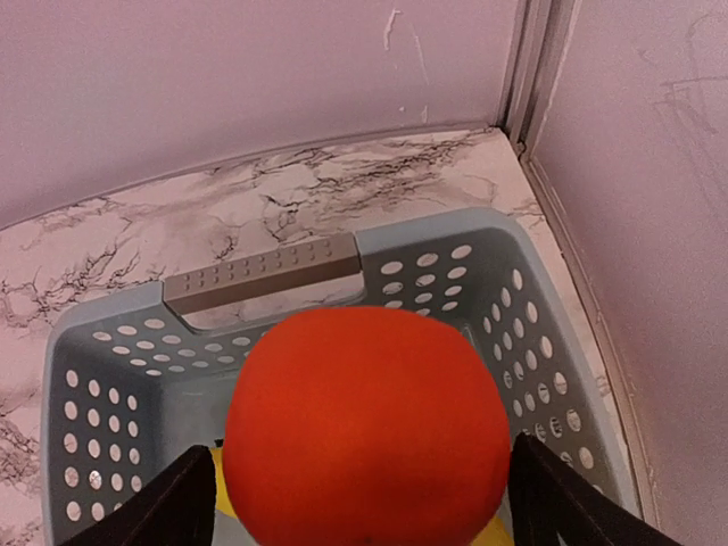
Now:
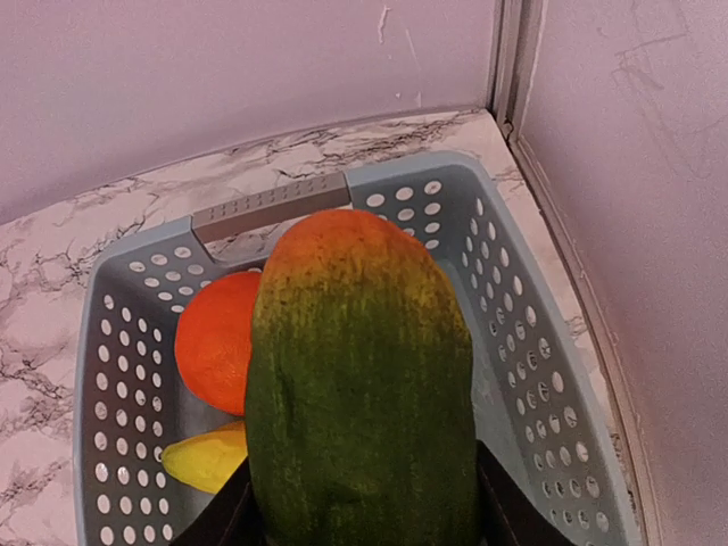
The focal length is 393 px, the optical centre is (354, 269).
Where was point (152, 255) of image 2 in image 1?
[119, 326]
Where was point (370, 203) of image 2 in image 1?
[384, 270]
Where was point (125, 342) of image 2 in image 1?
[96, 422]
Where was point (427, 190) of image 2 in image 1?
[454, 255]
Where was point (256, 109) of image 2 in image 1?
[240, 123]
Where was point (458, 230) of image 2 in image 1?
[484, 293]
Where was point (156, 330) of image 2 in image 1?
[130, 397]
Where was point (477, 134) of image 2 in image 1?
[491, 158]
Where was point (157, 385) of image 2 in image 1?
[135, 461]
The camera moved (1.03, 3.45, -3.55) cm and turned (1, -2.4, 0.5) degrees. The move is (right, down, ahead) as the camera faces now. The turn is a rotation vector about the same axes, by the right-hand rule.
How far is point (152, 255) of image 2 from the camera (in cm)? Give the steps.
In image 1: (119, 326)
Lens distortion: too large to triangulate
Depth ≈ 18.7 cm
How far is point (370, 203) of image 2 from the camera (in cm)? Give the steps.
In image 1: (384, 270)
Lens distortion: small
With the camera's turn undone = (384, 270) rotated by (-1, 2.4, -0.5) degrees = (401, 277)
Parallax in y = 277 - 203 = 74 px
Pixels from centre = 277 - 269 = 8 px
Depth = (focal length × move down - pixels from centre × move ahead) / parallax = (393 × 3.45 - 8 × (-3.55)) / 74 = (1355.85 - (-28.4)) / 74 = 1384.25 / 74 = 18.7 cm
